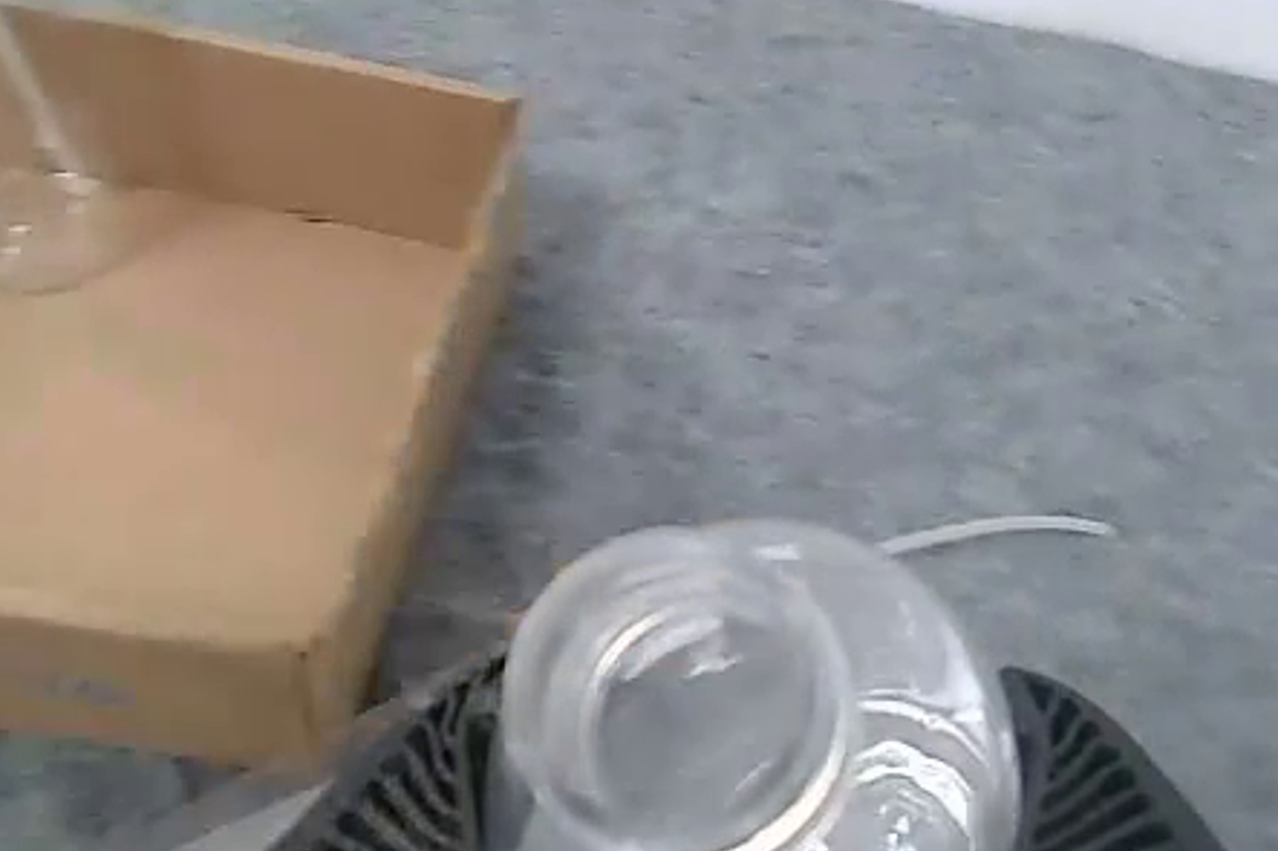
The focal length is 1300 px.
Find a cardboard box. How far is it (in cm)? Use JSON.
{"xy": [142, 486], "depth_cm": 28.3}
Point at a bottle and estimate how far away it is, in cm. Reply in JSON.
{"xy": [754, 780], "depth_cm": 10.8}
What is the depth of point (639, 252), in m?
0.34
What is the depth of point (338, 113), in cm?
30.9
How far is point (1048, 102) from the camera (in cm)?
39.2
